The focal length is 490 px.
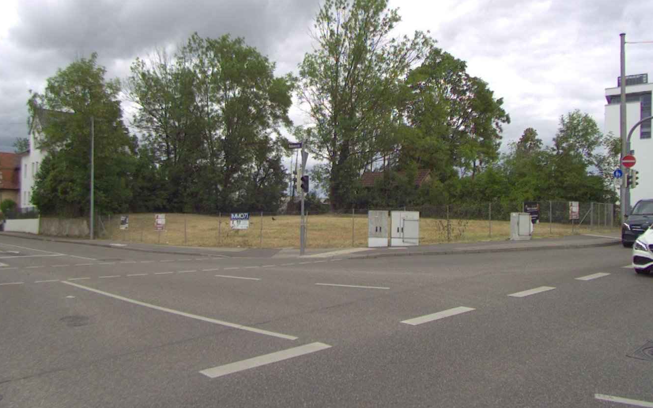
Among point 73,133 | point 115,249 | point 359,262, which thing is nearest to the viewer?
point 359,262

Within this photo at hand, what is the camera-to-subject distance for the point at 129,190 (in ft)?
119

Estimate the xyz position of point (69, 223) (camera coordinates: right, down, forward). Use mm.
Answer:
(-19840, 1470, 36531)

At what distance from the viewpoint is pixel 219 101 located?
146ft

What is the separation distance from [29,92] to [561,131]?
39.2 meters

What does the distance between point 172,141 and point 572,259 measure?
3752cm

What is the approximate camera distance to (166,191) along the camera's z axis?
144 feet

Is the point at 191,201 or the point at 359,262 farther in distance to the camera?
the point at 191,201

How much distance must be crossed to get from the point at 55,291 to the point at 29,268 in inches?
208

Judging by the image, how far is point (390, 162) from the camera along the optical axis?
140 feet

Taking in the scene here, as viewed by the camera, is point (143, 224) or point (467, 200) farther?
point (467, 200)

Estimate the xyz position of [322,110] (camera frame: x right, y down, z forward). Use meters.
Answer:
(-0.33, -6.94, 38.11)

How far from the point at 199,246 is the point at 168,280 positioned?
1160 cm

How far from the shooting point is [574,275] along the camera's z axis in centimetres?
1074

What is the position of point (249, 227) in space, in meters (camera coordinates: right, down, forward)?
(-4.36, 1.30, 27.31)

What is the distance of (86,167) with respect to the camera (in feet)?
111

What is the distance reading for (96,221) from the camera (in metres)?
33.2

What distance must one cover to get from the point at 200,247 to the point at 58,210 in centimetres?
2471

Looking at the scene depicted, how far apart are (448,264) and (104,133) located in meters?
27.3

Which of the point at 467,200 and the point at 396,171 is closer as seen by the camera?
the point at 467,200

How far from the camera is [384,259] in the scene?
50.8 feet

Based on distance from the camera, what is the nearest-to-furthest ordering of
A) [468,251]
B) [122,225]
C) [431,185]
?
[468,251]
[122,225]
[431,185]

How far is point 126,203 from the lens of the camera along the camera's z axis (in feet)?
116
